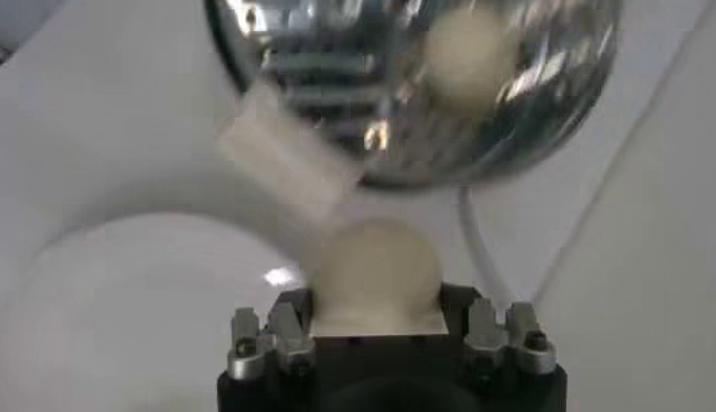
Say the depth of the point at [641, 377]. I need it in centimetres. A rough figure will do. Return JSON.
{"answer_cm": 61}
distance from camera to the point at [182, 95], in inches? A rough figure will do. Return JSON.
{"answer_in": 17}
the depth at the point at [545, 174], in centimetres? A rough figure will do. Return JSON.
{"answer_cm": 57}
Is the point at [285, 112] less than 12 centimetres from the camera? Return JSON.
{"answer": false}
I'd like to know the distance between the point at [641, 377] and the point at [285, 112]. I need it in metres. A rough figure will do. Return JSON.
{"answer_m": 0.63}
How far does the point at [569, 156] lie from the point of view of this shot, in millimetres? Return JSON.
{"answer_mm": 576}
